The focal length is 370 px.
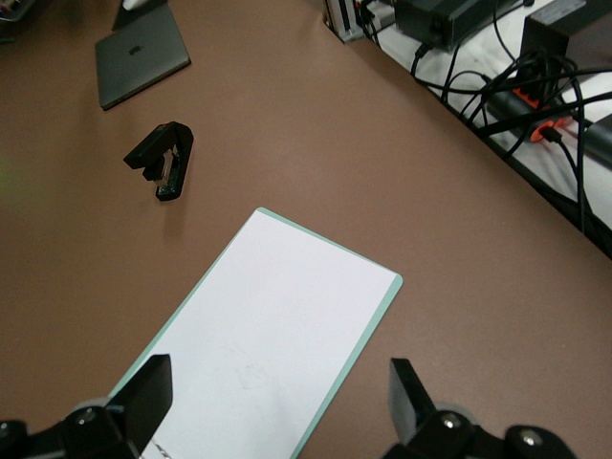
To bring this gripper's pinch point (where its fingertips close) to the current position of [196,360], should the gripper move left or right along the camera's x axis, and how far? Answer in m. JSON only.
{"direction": "left", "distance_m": 0.115}

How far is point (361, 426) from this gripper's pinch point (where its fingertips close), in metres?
0.218

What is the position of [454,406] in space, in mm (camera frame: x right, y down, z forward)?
(129, 155, 324)

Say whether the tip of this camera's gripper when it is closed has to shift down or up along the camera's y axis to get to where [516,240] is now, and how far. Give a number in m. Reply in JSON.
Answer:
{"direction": "up", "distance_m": 0.050}

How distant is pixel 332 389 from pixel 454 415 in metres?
0.275

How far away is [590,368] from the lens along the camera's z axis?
0.310 metres

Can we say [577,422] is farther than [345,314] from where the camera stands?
No

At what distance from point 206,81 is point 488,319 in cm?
63.6

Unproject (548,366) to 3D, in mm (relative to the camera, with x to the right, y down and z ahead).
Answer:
(209, 118, 318)

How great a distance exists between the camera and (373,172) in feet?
1.579

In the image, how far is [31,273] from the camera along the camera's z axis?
579mm

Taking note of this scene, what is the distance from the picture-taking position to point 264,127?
0.591 meters

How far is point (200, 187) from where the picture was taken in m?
0.564

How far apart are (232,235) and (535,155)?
389mm

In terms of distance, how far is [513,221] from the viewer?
1.294ft

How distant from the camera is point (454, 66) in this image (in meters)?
0.547

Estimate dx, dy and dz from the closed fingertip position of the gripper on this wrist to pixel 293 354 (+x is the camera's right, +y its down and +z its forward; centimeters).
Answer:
(-0.5, 7.0, 22.5)

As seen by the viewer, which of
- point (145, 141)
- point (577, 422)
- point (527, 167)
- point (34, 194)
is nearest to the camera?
point (577, 422)

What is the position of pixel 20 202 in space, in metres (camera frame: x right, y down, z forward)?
(-0.542, -0.055, 0.690)

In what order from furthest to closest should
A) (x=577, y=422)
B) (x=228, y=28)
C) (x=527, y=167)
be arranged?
(x=228, y=28), (x=527, y=167), (x=577, y=422)

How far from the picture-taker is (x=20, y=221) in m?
0.659

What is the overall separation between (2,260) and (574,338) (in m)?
0.807

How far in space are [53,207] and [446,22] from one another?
28.05 inches

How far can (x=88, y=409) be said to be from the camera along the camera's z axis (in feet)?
0.355

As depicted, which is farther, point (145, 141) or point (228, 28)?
point (228, 28)

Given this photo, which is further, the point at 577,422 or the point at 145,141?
the point at 145,141

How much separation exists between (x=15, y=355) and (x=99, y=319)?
0.436 ft
